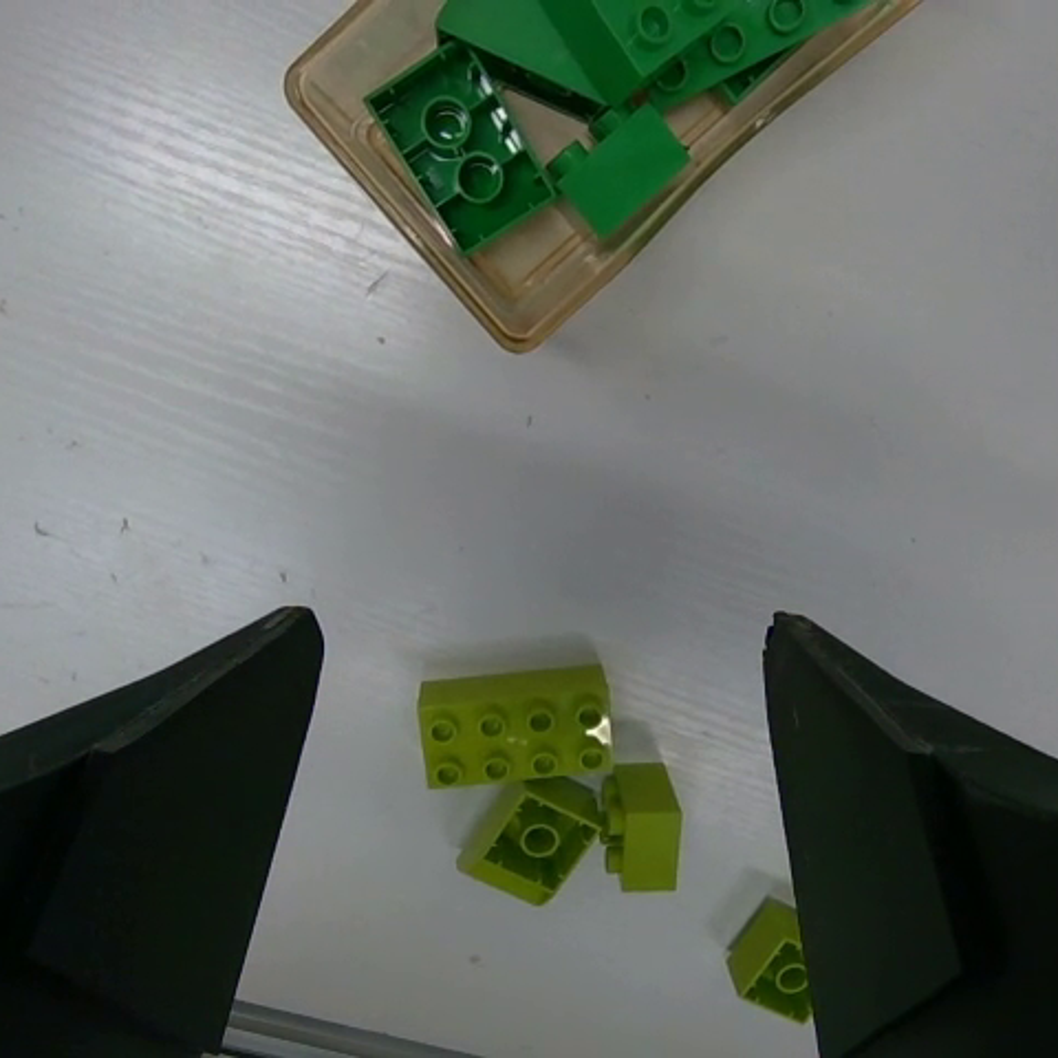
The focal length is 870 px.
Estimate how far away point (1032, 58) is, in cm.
25.9
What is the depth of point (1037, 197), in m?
0.271
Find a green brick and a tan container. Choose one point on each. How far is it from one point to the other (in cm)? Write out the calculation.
Green brick: at (521, 726), depth ≈ 28.5 cm
Tan container: at (541, 274), depth ≈ 26.3 cm
Offset across the image ≈ 14.2 cm
Depth offset = 28.5 − 26.3 = 2.2 cm
Distance = √(offset across the image² + depth offset²) = √(14.2² + 2.2²) = 14.4 cm
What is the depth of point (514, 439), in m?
0.277
